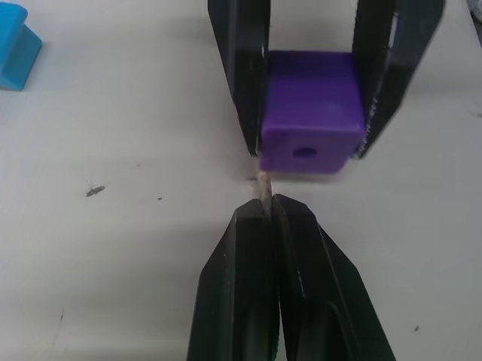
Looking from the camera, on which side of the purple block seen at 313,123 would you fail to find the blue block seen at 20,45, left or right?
right
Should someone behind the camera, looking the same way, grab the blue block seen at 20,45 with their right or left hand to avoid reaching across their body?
left
